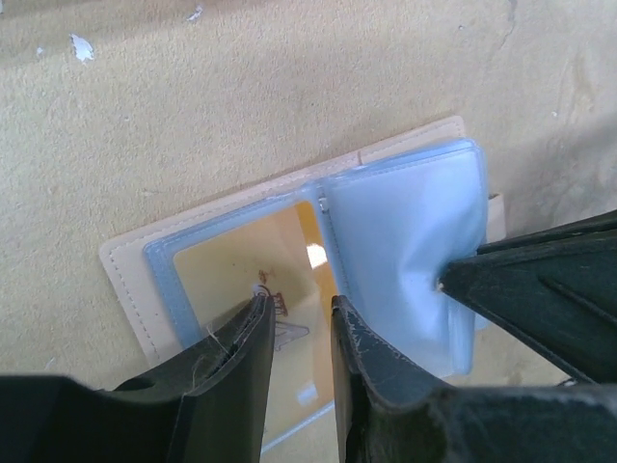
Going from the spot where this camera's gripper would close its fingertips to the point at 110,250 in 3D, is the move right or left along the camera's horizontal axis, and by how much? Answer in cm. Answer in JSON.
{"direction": "left", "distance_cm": 6.2}

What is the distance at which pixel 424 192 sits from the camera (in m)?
0.166

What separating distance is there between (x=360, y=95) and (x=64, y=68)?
103 mm

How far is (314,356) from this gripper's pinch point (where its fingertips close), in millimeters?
34

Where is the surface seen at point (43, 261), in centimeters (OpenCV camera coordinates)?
(-8.2, 0.9, 13.0)

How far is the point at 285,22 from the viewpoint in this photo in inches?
5.89

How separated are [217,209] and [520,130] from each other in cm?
16.1

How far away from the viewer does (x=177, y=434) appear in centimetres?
5.0

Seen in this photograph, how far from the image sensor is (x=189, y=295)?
0.486 feet

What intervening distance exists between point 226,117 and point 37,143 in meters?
0.058

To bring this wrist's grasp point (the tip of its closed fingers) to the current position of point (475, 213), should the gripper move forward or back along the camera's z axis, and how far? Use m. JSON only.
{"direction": "forward", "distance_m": 0.028}

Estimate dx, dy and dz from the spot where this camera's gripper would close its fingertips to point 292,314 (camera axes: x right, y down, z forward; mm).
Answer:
(-3, 6, 14)

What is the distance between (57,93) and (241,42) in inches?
2.36

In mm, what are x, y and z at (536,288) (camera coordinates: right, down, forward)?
(82, 21, 146)

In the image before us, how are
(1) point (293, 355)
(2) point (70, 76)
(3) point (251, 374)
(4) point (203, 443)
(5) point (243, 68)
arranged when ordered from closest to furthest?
(4) point (203, 443) → (3) point (251, 374) → (2) point (70, 76) → (5) point (243, 68) → (1) point (293, 355)

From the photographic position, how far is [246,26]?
14.4cm

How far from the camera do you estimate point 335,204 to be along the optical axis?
0.161m

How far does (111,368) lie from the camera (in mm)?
144

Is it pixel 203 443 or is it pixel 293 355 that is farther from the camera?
pixel 293 355

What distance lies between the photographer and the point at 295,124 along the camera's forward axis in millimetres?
158

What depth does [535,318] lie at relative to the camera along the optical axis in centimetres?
14.8

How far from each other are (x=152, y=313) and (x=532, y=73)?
21.1 cm

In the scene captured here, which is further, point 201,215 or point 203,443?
point 201,215

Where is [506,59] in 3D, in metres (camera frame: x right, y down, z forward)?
(0.097, -0.084, 0.198)

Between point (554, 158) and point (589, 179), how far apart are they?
0.125 feet

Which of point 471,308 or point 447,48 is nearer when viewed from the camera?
point 471,308

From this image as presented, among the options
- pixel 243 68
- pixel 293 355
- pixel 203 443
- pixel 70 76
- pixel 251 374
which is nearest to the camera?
pixel 203 443
